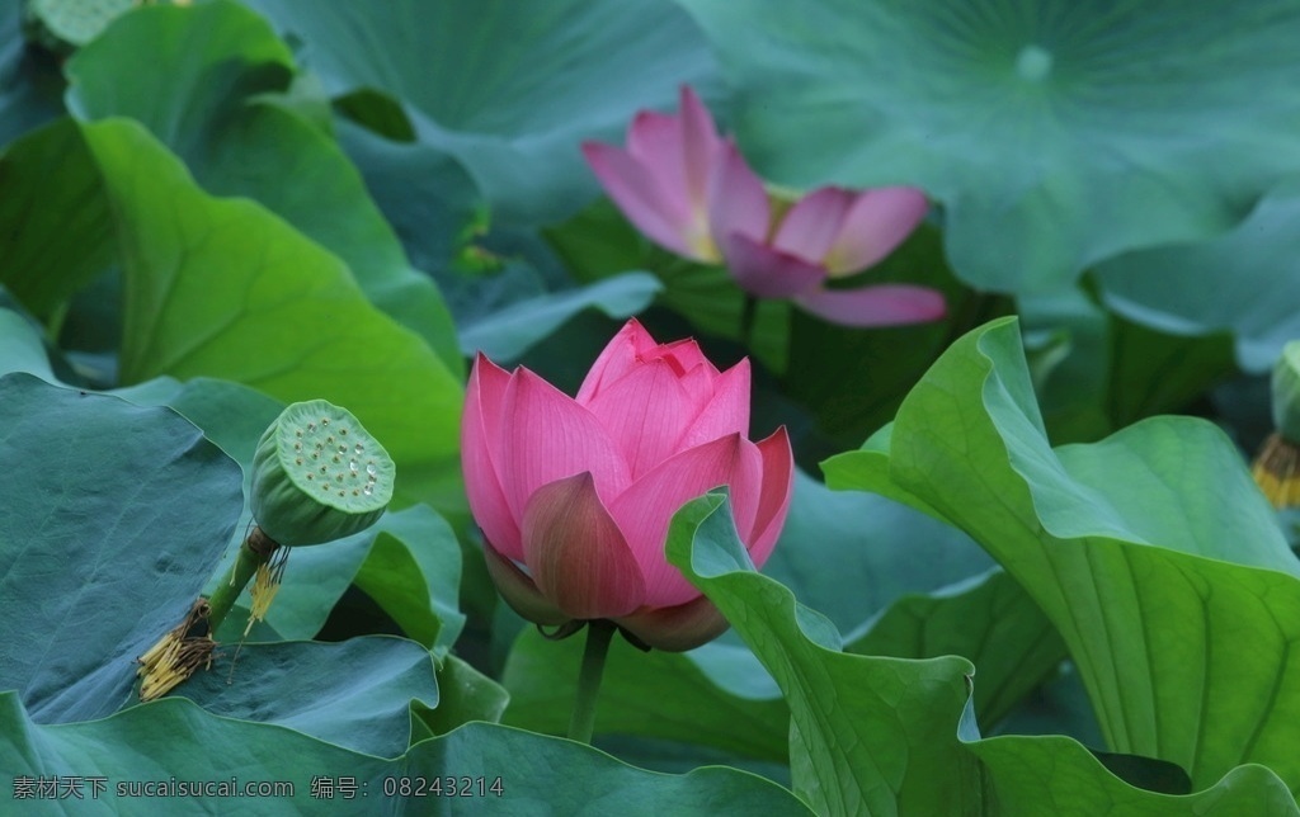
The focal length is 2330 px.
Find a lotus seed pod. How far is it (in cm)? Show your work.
Position in the image: (319, 476)
Opposite edges: (267, 534), (362, 428)
Size in the image = √((362 − 267)² + (534 − 428)²) = 142 px
Physical size ≈ 5.3 cm
Depth = focal length × physical size ÷ size in the image = 2330 × 5.3 ÷ 142 = 87.0 cm
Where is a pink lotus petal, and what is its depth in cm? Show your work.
Position in the image: (486, 454)
Opposite edges: (479, 357), (502, 551)
Size in the image = √((502 − 479)² + (551 − 357)²) = 195 px
Physical size ≈ 8.2 cm
Depth = focal length × physical size ÷ size in the image = 2330 × 8.2 ÷ 195 = 98.0 cm
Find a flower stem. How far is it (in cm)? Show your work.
Position in the image: (590, 679)
Opposite edges: (579, 740), (602, 618)
Size in the image = √((602 − 579)² + (740 − 618)²) = 124 px
Physical size ≈ 5.1 cm
Depth = focal length × physical size ÷ size in the image = 2330 × 5.1 ÷ 124 = 95.8 cm
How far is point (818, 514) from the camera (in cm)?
143.6
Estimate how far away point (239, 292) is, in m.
1.36
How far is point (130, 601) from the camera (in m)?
0.92
